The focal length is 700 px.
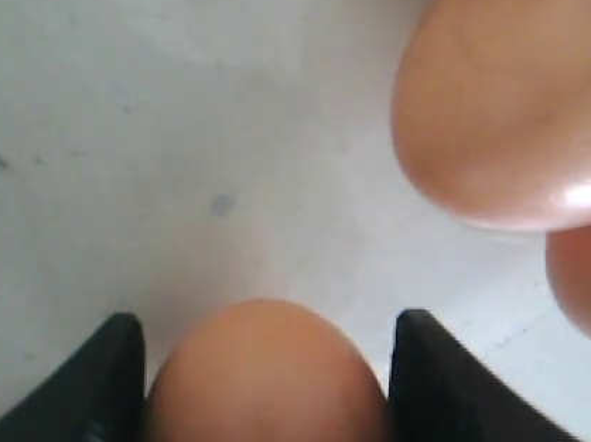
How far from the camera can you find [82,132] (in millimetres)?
110

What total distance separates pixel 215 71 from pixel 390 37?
31mm

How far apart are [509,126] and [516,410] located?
0.115ft

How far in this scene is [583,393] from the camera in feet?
0.570

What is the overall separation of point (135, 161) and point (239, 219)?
0.072ft

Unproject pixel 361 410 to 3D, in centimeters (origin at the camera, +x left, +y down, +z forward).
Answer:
(-1.0, 2.8, 10.4)

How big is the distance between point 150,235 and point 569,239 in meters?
0.072

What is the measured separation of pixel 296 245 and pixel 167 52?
0.044 m

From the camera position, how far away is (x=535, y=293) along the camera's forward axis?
0.510 feet

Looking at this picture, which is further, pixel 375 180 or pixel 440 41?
pixel 375 180

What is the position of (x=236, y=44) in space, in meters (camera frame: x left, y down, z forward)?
(0.010, -0.029, 0.112)

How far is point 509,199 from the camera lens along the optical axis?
95 millimetres

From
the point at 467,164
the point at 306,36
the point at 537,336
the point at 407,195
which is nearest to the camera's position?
the point at 467,164

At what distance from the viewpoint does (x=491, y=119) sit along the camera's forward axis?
0.294ft

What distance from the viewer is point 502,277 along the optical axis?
5.94 inches

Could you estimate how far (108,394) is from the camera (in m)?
0.098

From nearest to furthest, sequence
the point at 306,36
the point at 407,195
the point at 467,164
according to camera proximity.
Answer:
the point at 467,164 < the point at 306,36 < the point at 407,195

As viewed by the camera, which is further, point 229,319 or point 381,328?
point 381,328

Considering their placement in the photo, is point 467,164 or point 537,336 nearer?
point 467,164

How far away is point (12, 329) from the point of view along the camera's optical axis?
120 millimetres

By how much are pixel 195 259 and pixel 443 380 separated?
51 millimetres

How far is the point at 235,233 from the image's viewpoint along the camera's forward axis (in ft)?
0.415

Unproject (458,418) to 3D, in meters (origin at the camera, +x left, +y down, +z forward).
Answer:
(-0.020, 0.024, 0.088)
